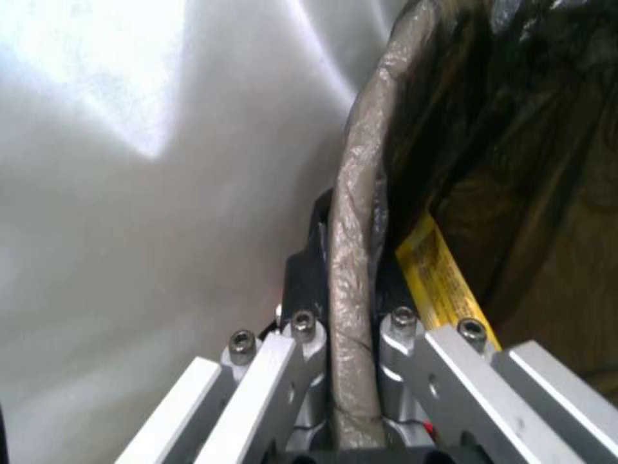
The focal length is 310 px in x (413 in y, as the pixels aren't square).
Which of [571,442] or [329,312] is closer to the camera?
[571,442]

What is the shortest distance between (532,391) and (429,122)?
10.7 cm

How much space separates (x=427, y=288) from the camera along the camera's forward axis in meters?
0.197

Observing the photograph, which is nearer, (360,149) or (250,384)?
(250,384)

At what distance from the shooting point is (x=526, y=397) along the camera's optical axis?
7.4 cm

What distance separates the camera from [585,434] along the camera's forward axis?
62mm

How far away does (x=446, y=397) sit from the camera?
76mm

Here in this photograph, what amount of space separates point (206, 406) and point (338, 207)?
0.061 metres

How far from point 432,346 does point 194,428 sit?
61mm

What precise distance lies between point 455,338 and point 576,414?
26mm

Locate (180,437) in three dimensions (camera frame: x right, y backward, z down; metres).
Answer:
(-0.028, -0.069, 0.034)

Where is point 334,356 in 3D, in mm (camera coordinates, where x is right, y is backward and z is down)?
(9, -96, 28)

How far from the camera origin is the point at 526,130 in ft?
0.649

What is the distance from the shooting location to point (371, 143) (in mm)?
109

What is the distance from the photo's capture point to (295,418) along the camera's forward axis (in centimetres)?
9.0

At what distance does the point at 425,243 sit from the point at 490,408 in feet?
0.498

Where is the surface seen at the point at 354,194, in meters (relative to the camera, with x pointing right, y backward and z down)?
(0.017, -0.107, -0.010)

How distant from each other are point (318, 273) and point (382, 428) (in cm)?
4.5

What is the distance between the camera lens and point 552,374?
0.235 ft

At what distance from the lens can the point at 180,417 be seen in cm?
7.1

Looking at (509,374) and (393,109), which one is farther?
(393,109)
